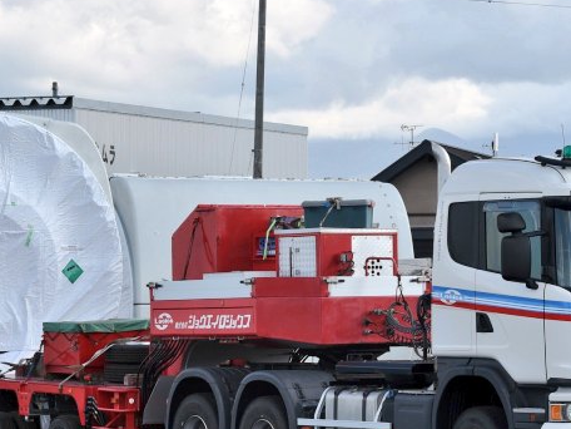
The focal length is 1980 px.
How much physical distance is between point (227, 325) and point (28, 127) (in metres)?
5.96

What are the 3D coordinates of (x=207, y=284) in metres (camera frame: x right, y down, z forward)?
(-0.82, 0.73, 20.85)

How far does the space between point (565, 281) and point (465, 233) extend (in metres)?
1.27

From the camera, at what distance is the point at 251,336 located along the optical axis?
20.3 meters

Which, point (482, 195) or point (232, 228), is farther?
point (232, 228)

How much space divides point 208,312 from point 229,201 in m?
5.85

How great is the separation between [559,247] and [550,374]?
1.07 m

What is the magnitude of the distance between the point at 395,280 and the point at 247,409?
6.54ft

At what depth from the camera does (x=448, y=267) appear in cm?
1781

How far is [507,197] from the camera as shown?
56.6 feet

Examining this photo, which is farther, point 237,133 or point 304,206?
point 237,133

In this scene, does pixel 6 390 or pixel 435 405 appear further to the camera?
pixel 6 390

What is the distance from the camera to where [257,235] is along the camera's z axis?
864 inches

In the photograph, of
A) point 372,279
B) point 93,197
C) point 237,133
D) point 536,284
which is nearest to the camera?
point 536,284

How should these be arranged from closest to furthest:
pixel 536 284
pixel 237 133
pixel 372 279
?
pixel 536 284
pixel 372 279
pixel 237 133

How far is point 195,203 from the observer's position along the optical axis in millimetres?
26163

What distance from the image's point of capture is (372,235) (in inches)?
791

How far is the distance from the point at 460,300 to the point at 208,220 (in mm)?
4981

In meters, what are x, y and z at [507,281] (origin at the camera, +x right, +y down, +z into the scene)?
(1.90, 0.57, 17.07)

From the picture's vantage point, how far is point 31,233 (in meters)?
25.0

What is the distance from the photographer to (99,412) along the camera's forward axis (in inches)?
852

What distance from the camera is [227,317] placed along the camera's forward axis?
20529 millimetres

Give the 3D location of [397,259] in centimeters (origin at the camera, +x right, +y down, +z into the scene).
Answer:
(114, 46, 2031)
